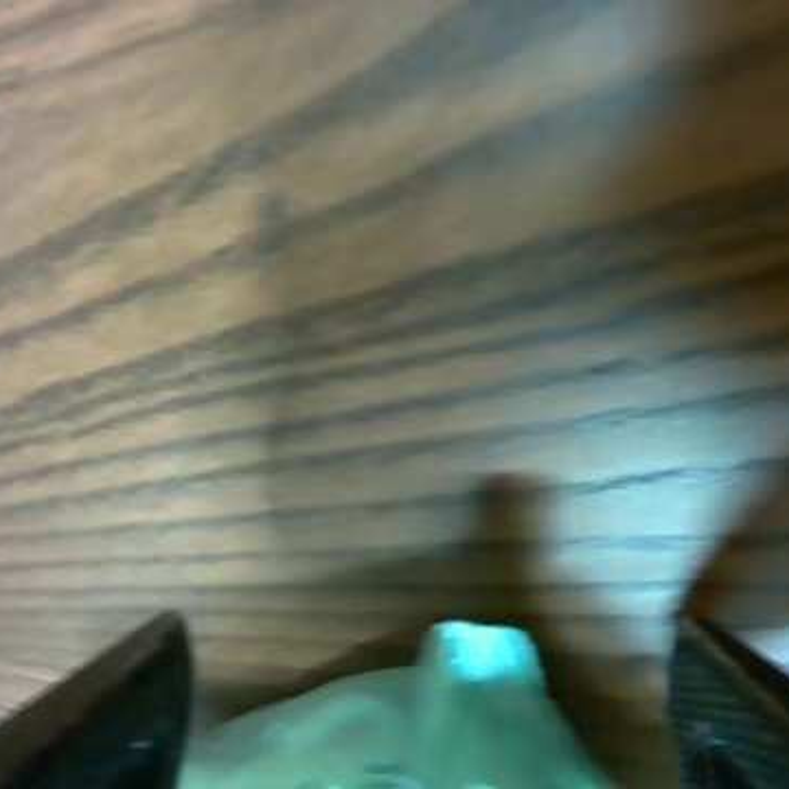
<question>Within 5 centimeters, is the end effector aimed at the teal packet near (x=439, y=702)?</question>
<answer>yep</answer>
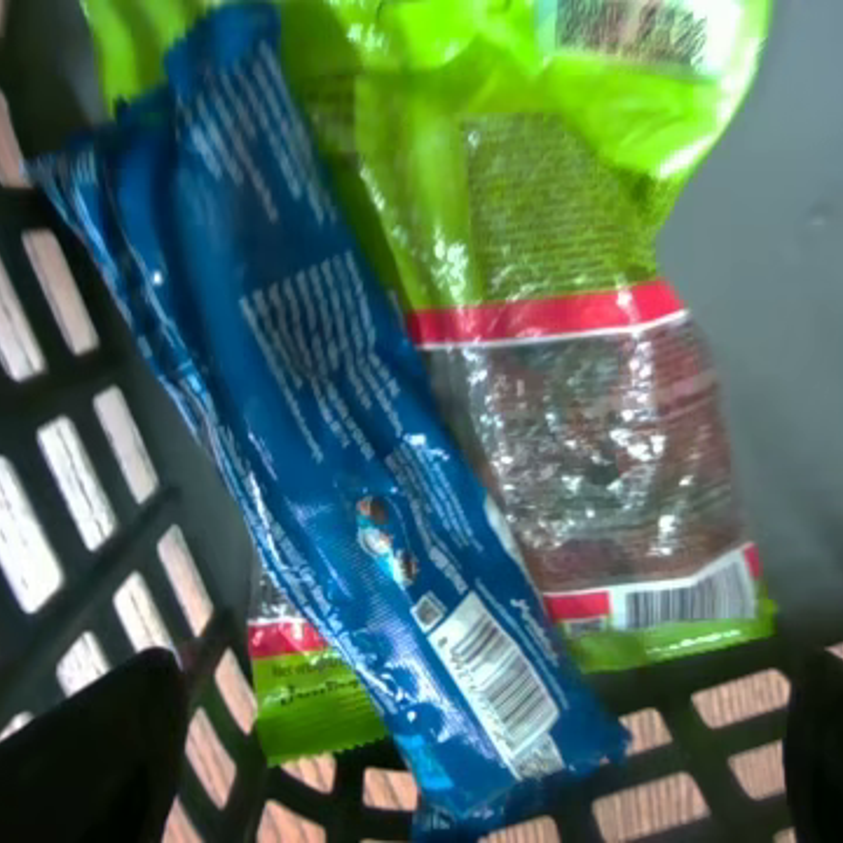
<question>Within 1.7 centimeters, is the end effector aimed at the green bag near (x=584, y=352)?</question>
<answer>nope</answer>
